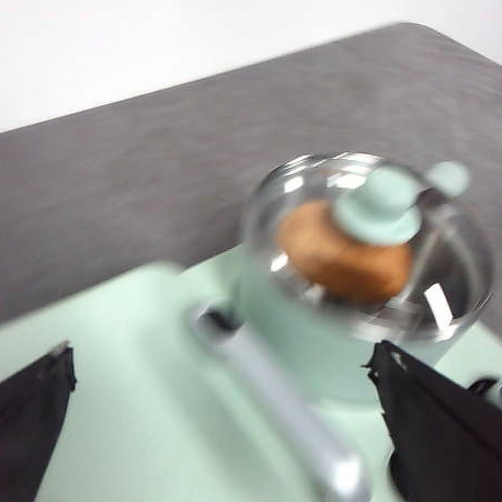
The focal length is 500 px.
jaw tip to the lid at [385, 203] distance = 20.6 cm
